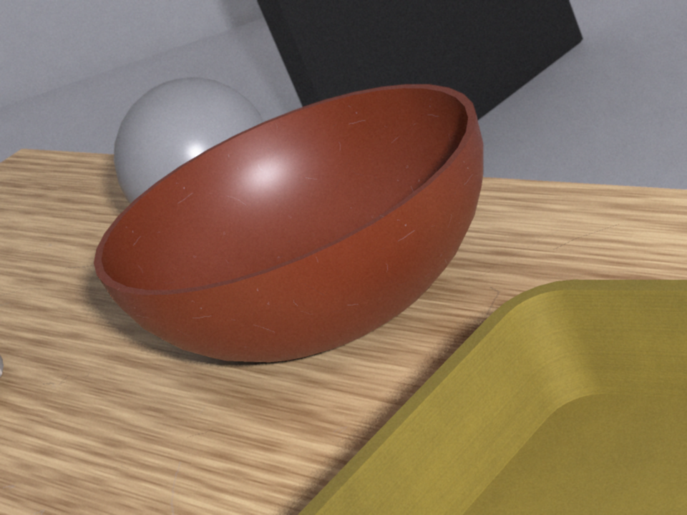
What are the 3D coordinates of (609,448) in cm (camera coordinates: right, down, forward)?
(7.5, 5.4, 54.9)

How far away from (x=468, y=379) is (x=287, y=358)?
0.429 feet

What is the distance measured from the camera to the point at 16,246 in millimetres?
907

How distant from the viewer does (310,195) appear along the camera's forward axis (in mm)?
756

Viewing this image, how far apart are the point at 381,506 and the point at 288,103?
2.499m

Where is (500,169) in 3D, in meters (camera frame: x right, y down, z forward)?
(0.199, -0.112, 2.448)

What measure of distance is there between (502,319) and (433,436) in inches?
1.75

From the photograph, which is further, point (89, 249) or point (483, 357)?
point (89, 249)

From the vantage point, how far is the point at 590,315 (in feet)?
1.844

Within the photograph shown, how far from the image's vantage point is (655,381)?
56.1 centimetres

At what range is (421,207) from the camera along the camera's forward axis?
2.084 ft

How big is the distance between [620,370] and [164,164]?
0.903 ft

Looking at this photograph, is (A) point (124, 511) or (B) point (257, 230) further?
(B) point (257, 230)

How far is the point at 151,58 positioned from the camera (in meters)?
3.530

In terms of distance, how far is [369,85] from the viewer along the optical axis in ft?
8.190

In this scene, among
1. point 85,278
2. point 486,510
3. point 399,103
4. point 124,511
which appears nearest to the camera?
point 486,510

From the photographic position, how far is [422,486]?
53.5 cm
